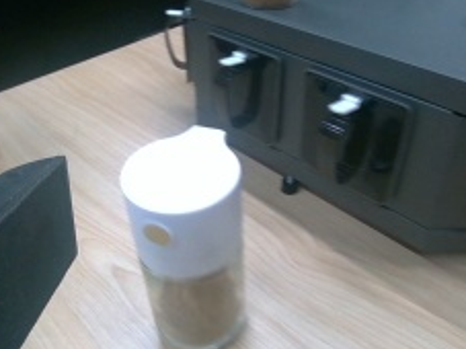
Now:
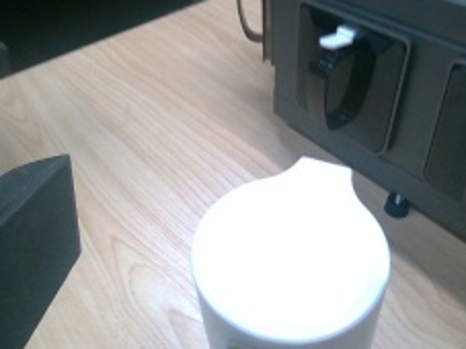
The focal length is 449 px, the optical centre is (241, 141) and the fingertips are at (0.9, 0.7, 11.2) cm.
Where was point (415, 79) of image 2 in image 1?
[287, 86]
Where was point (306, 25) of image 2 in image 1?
[213, 51]
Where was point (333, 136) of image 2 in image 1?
[238, 134]
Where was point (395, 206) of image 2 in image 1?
[288, 186]
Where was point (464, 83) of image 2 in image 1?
[314, 84]
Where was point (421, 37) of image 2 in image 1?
[287, 56]
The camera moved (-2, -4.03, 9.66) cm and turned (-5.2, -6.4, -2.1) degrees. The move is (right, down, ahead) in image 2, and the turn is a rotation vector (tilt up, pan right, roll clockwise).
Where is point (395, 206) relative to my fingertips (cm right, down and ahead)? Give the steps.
Match in image 1: (288, 186)
Lens distortion: small
Without the rotation = (288, 186) rotated by (5.2, 6.4, 2.1) degrees = (338, 148)
Disparity in y = 148 - 206 = -58 px
Pixels from centre = 148 - 141 = 7 px
Depth = (focal length · move down - pixels from centre · move ahead) / disparity = (449 · (-4.03) - 7 · 9.66) / (-58) = (-1809.47 - 67.62) / (-58) = -1877.09 / (-58) = 32.4 cm
Right of the camera = (x - centre x) · depth / focal length = (395 - 241) · 32.4 / 449 = 11.1 cm
Down from the camera = (y - centre y) · depth / focal length = (206 - 141) · 32.4 / 449 = 4.7 cm
From the fingertips = (right, down, depth) - fingertips = (11.1, 4.7, 32.4) - (0.9, 0.7, 11.2) = (10.2, 4.0, 21.2) cm
If I closed now, would that point be between the fingertips? no
